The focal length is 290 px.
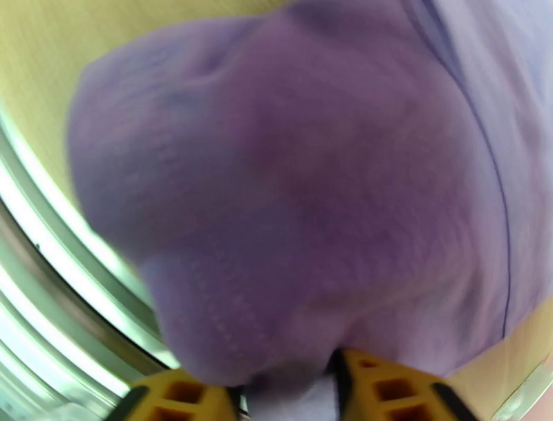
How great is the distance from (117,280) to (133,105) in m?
0.046

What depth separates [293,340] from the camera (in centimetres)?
6.7

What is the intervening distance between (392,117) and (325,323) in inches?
2.16

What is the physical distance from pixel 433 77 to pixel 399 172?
1.17 inches

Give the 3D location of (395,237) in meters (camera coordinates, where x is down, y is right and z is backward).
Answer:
(0.005, 0.029, -0.073)

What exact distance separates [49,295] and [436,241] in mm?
120

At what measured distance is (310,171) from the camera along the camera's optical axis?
62 millimetres

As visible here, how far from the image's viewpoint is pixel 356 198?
0.220 ft

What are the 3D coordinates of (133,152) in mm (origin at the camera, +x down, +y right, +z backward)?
(-13, -31, -52)

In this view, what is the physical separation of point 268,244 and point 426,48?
0.067 metres

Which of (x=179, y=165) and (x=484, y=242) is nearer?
(x=179, y=165)

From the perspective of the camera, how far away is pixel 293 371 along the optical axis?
7.2 centimetres

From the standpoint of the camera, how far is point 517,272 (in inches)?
4.16

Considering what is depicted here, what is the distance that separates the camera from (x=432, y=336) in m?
0.098

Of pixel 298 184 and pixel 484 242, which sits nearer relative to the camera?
pixel 298 184

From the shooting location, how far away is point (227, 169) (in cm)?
5.6

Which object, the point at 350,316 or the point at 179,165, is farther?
the point at 350,316

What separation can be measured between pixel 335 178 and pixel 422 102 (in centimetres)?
3.3

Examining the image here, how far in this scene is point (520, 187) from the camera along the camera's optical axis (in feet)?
0.279

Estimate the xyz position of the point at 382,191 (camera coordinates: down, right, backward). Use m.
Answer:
(-0.007, 0.024, -0.069)

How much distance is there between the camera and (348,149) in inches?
2.47
